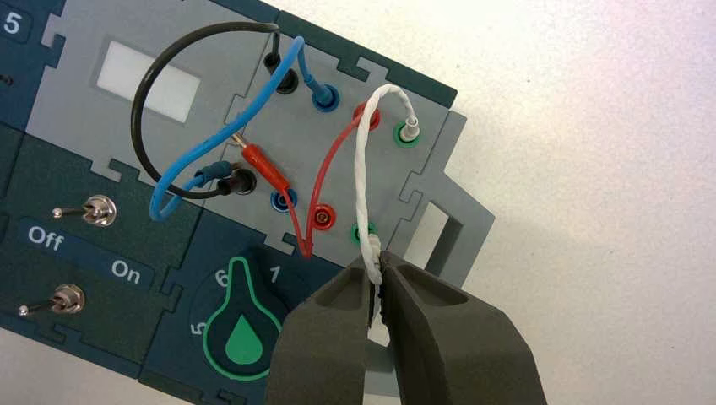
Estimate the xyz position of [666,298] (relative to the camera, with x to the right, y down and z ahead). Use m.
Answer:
(0.253, 0.076, 0.286)

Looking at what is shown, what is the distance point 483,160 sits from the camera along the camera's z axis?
0.272 m

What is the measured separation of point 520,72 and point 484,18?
0.048 meters

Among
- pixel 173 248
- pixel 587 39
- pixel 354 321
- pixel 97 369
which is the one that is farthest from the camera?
pixel 97 369

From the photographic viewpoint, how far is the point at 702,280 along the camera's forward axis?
28.4 centimetres

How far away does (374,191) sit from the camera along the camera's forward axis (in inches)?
7.48

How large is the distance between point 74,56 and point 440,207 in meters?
0.205

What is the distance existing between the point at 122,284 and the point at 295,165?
0.382 feet

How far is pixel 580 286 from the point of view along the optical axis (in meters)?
0.285

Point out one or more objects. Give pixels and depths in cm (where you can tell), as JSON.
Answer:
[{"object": "white wire", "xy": [360, 177]}, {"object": "green socket", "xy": [399, 141], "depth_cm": 18.6}, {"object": "green-marked knob", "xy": [240, 324], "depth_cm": 17.7}, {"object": "loose red plug", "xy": [263, 167], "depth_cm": 17.9}]

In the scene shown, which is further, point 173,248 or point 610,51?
point 610,51

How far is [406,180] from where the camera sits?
0.189 m

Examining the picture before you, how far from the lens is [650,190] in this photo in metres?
0.275

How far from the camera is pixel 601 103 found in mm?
267

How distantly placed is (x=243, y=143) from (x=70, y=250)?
0.113 metres

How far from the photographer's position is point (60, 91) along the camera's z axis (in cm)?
18.3

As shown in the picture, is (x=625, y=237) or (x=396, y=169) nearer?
(x=396, y=169)

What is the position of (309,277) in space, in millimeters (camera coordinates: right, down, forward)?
(-23, 40, 196)
